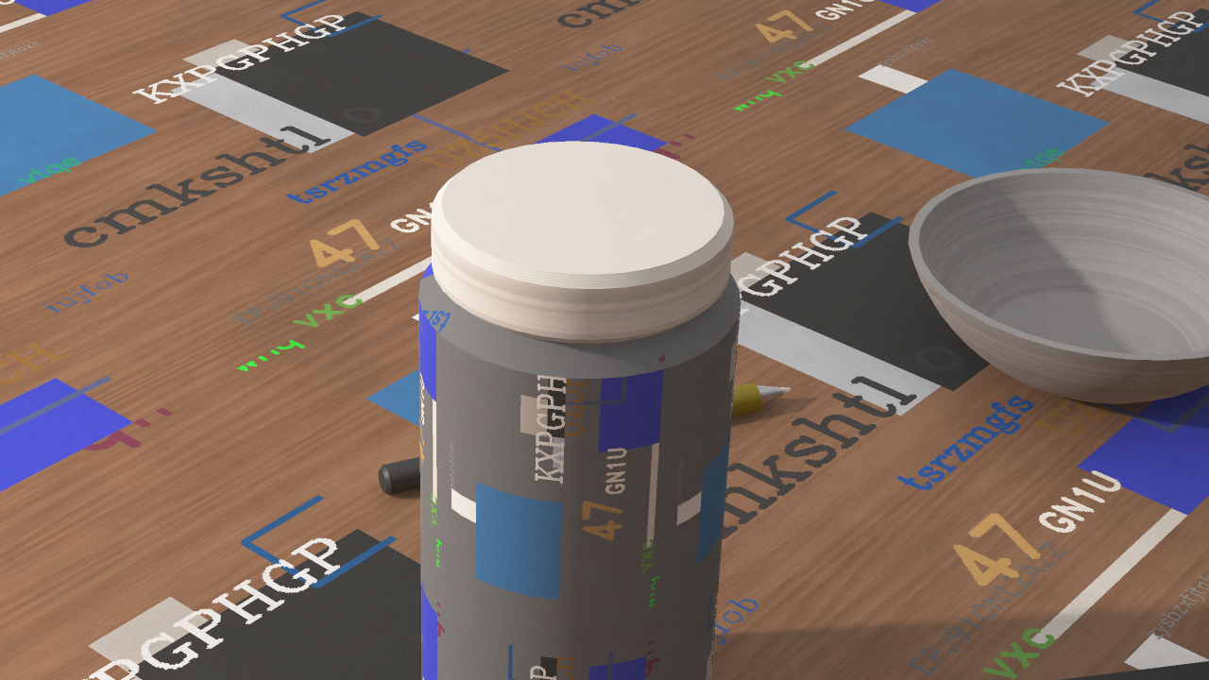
**please estimate depth for the bowl at (1074, 280)
Report lengths in millimeters. No need to be exact.**
Roughly 681mm

**Would you say the jar at (574, 416) lies more than 190mm from where the camera is? Write 1 for yes and 0 for no.**
1

**Q: distance between the bowl at (1074, 280) and the jar at (574, 416) (millimeters)? No need to be exact.**
Roughly 301mm

**Depth estimate for point (175, 355), please. Report lengths in millimeters. No need to be exact.**
Roughly 637mm

